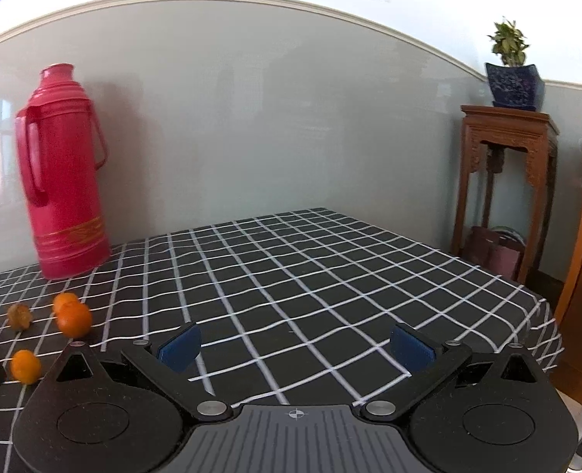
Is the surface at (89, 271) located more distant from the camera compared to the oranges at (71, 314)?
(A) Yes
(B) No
A
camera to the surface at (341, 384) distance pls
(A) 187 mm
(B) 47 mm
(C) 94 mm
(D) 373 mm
A
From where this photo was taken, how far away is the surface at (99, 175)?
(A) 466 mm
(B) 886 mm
A
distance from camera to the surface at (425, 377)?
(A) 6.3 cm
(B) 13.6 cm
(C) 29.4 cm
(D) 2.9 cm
A
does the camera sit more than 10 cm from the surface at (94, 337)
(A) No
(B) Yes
B
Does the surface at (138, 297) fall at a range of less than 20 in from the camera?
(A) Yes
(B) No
A
